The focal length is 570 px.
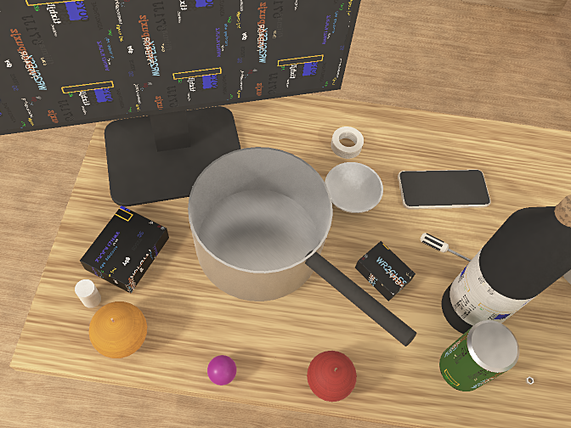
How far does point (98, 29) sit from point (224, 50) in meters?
0.165

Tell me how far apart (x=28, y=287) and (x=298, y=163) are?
3.440ft

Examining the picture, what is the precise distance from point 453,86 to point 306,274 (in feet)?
4.640

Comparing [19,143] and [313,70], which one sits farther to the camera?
[19,143]

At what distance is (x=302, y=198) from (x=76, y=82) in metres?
0.369

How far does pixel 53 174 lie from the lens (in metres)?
1.728

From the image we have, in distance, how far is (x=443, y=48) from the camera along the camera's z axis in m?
2.094

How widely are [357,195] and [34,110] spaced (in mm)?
501

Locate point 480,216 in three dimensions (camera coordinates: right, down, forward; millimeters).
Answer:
(321, 5, 942)

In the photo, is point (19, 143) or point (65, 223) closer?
point (65, 223)

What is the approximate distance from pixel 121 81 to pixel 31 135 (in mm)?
1168

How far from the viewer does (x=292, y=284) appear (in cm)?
81.8

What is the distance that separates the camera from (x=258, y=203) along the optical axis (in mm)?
921

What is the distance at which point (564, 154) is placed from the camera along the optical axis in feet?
3.332

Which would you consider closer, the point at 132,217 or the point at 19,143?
the point at 132,217

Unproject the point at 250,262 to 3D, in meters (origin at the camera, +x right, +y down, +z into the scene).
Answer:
(-0.054, 0.074, 0.870)

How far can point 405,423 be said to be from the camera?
77.8 cm

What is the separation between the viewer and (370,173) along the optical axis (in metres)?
0.941

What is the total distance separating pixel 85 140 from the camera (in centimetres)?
179.5

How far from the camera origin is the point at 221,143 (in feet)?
3.166

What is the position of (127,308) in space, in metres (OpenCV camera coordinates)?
(-0.211, 0.126, 0.761)
